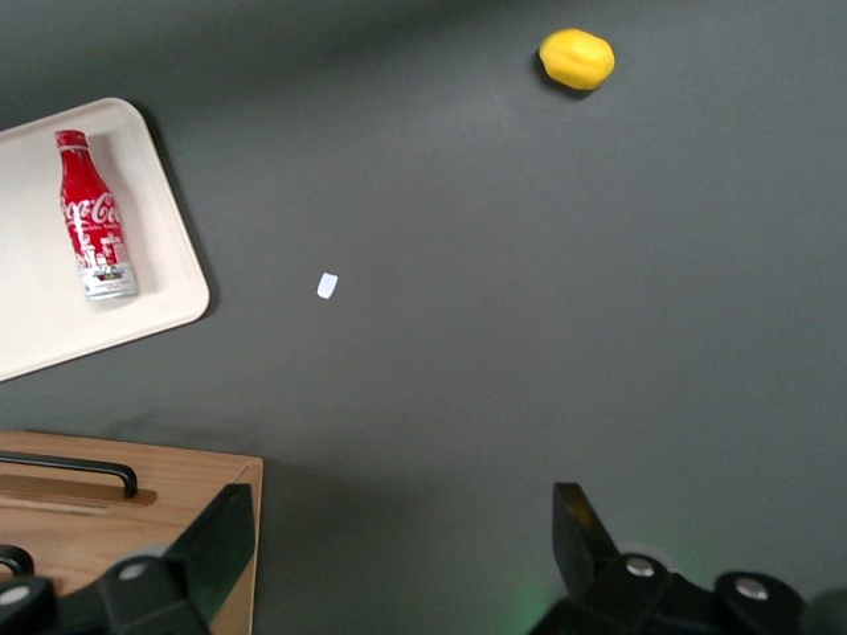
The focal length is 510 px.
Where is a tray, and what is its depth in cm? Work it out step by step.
Position in the image: (50, 324)
Opposite edges: (37, 121), (108, 347)
Size in pixels = √((108 - 37)² + (347 - 121)²) = 237 px
Actual size ≈ 27.5 cm
Depth = focal length · actual size / size in pixels = 510 · 27.5 / 237 = 59.2 cm
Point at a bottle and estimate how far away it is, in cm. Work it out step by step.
Position in the image: (89, 208)
Opposite edges: (67, 130), (113, 297)
Size in pixels = √((113 - 67)² + (297 - 130)²) = 173 px
Actual size ≈ 18.9 cm
Depth = focal length · actual size / size in pixels = 510 · 18.9 / 173 = 55.7 cm
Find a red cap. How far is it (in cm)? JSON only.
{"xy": [66, 138], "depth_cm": 55.5}
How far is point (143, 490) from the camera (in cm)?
54.2
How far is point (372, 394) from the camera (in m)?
0.646
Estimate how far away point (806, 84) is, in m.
0.600
